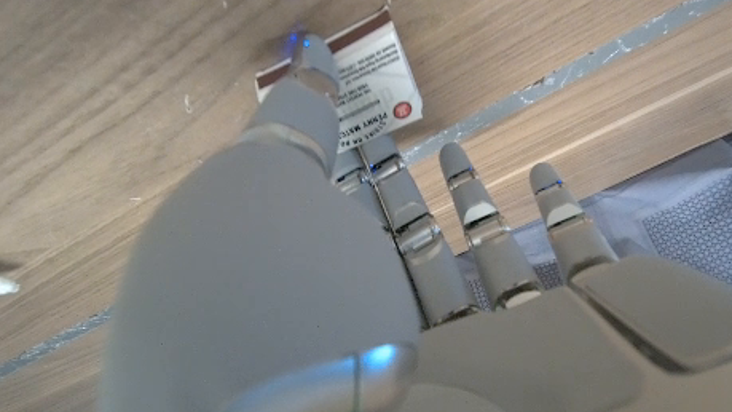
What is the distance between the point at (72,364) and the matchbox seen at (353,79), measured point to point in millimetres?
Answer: 403
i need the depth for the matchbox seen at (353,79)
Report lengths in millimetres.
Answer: 135
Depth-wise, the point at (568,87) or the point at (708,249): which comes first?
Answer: point at (568,87)
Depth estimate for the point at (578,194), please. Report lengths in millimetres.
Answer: 387
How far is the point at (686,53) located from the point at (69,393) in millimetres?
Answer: 667
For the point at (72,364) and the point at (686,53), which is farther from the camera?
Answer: point at (72,364)
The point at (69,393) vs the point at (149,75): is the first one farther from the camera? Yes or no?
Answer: yes
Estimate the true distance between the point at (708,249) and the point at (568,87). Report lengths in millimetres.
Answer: 319
